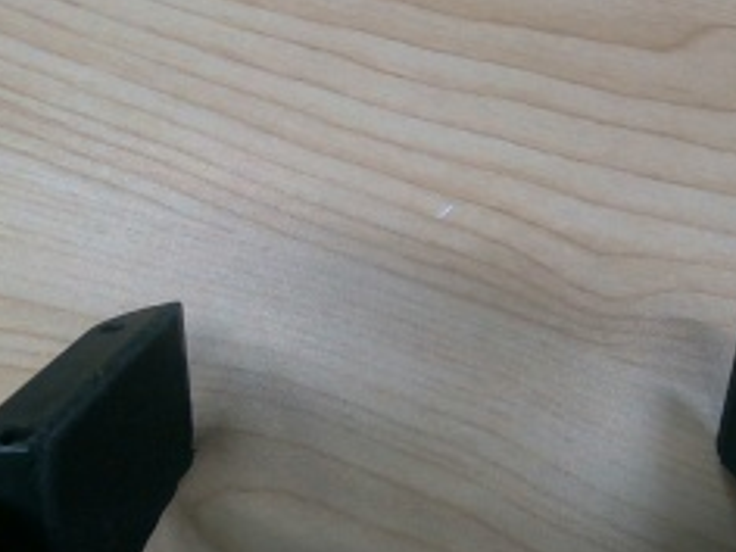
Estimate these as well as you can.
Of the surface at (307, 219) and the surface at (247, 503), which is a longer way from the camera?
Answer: the surface at (307, 219)
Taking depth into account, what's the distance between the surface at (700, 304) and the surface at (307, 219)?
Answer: 6.9cm
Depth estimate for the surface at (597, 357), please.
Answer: 10.6cm
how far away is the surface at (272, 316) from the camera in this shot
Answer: 11.3cm
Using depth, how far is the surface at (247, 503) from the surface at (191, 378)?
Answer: 2.3cm
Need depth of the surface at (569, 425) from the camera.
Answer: 10.1cm
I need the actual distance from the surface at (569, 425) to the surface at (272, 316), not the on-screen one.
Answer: 5.0cm
